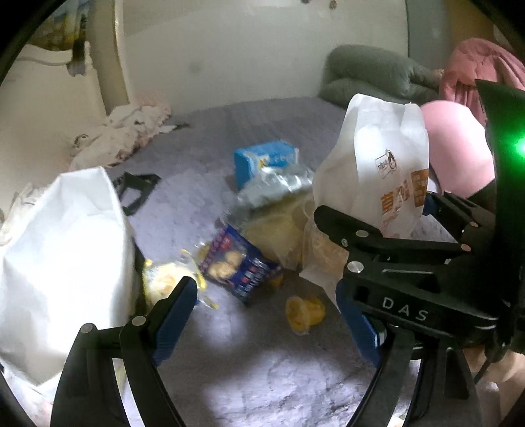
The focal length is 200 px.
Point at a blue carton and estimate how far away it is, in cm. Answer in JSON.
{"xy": [274, 154], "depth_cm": 32.4}
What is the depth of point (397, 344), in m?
0.053
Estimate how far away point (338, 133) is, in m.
0.595
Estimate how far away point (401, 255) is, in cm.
8.4
